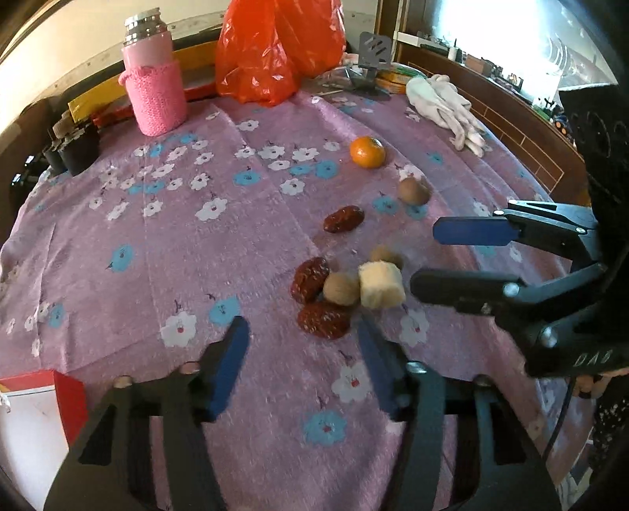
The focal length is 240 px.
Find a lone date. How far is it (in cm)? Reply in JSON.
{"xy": [343, 219], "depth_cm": 16.9}
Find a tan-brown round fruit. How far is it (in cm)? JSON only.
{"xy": [341, 288], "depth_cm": 13.0}
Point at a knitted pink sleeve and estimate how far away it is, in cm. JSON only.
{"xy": [153, 83], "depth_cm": 19.6}
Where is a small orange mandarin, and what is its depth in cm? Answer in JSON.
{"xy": [368, 151], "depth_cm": 20.6}
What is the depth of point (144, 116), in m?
0.230
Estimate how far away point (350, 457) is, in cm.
9.4
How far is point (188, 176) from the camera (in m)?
0.206
